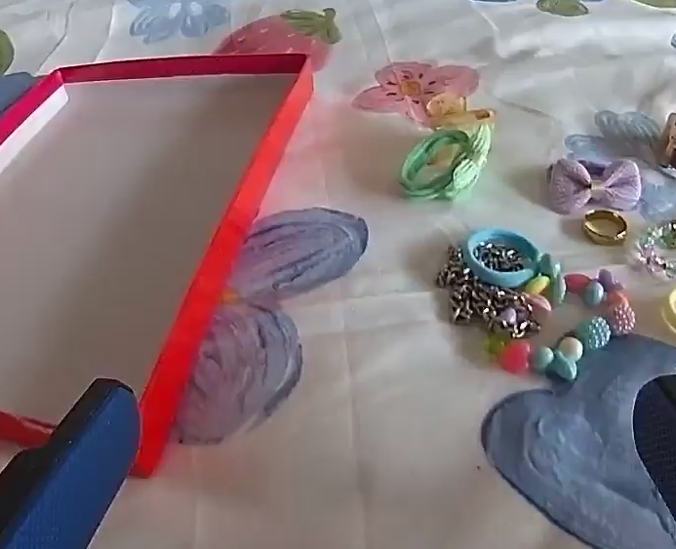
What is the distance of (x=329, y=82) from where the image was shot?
399mm

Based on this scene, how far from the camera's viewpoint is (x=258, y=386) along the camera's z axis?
0.732ft

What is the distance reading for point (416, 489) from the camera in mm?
179

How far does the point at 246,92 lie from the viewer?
0.40 m

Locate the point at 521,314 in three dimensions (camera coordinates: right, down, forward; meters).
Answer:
(0.073, 0.017, 0.234)

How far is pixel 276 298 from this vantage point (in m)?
0.26

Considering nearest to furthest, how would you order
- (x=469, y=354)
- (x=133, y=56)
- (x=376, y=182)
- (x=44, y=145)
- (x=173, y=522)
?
(x=173, y=522) < (x=469, y=354) < (x=376, y=182) < (x=44, y=145) < (x=133, y=56)

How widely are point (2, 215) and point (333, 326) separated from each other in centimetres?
23.0

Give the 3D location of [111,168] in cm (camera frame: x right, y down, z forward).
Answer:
(-14.2, -6.3, 35.1)

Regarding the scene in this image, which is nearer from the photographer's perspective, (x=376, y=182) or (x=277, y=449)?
(x=277, y=449)

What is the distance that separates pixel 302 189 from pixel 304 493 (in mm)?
178

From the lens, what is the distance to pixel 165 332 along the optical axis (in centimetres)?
25.4

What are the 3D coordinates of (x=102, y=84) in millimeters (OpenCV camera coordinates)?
(-184, -141, 421)

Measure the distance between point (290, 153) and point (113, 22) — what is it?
276 millimetres

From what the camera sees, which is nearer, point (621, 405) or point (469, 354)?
point (621, 405)

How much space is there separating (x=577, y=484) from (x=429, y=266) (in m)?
0.12

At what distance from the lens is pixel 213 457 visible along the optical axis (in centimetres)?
20.1

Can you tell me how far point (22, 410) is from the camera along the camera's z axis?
0.23m

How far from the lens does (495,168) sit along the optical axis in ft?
1.03

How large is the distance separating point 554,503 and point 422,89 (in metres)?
0.29

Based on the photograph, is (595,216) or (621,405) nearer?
(621,405)

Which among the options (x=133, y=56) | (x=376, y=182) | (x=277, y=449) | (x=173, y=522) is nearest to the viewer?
(x=173, y=522)

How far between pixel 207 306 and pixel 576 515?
0.16 metres
